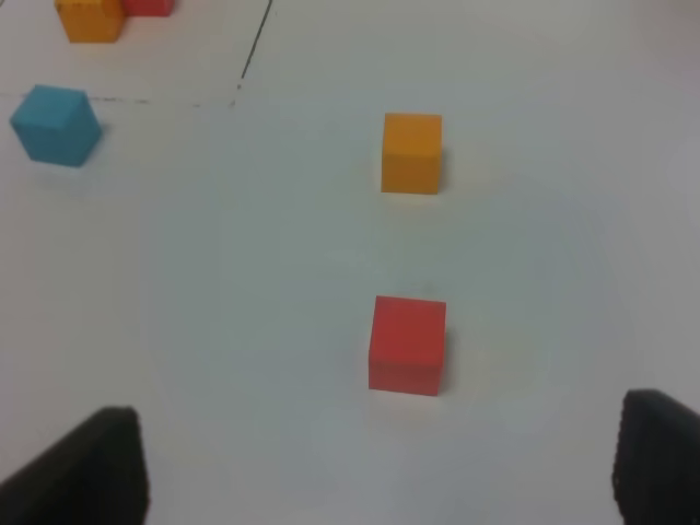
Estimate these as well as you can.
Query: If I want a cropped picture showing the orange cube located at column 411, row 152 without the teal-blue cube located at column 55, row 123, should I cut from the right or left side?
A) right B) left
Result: B
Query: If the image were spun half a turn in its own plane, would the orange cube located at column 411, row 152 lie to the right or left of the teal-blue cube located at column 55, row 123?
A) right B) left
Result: B
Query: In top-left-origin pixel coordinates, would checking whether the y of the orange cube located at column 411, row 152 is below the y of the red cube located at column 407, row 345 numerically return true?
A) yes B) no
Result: A
